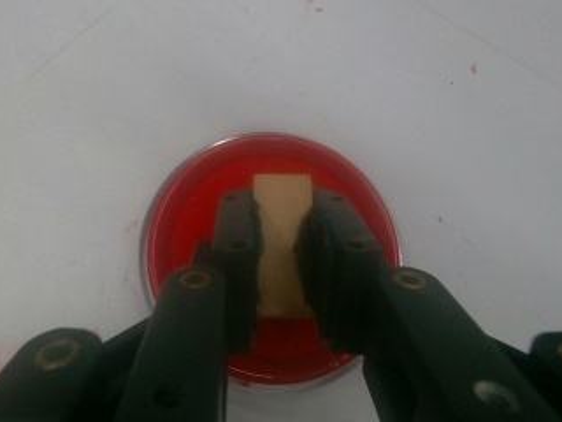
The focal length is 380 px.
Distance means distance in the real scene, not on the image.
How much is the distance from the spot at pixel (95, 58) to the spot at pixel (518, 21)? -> Just about 7.2 in.
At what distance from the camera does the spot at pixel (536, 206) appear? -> 6.0 in.
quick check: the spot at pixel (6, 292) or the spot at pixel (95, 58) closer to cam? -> The spot at pixel (6, 292) is closer to the camera.
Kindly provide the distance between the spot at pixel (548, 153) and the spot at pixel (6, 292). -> My estimate is 8.0 in.
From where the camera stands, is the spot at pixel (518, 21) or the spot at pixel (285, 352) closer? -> The spot at pixel (285, 352), by the look of it.
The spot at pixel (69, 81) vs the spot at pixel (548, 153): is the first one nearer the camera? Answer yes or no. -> yes
